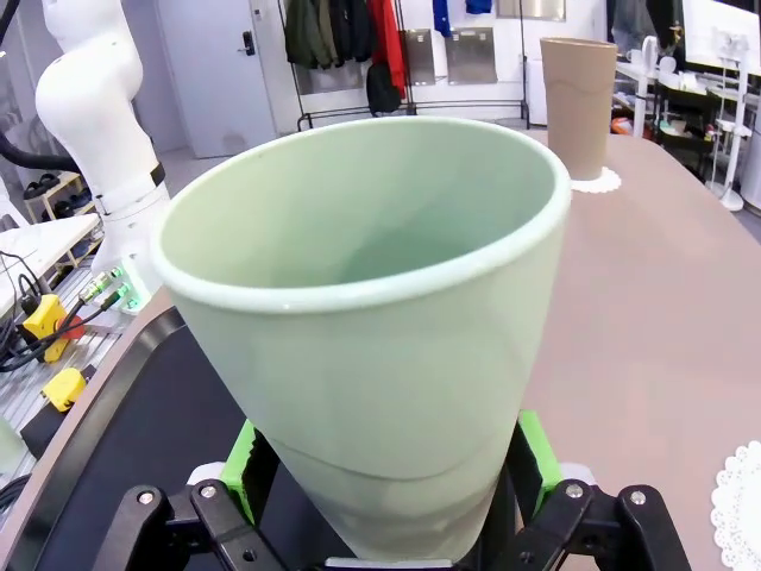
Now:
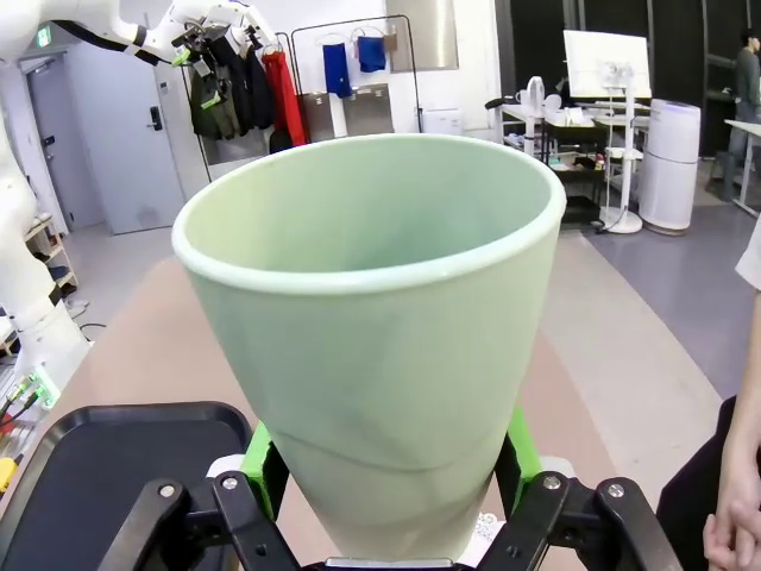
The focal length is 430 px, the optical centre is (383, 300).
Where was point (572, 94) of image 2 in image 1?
[687, 59]
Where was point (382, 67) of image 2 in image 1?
[487, 10]
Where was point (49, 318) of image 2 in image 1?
[147, 199]
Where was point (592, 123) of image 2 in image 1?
[705, 91]
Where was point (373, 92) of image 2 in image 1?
[478, 35]
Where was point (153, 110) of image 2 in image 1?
[246, 34]
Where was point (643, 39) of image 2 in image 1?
[756, 16]
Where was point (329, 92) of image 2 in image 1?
[434, 29]
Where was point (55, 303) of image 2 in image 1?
[157, 183]
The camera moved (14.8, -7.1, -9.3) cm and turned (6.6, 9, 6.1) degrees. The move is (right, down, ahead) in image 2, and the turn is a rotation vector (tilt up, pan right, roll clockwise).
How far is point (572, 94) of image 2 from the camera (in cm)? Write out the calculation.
Same point in image 1: (687, 59)
Lens distortion: too large to triangulate
Depth ~ 215.3 cm
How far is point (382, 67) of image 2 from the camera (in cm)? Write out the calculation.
Same point in image 1: (487, 10)
Lens distortion: too large to triangulate
Depth ~ 327.6 cm
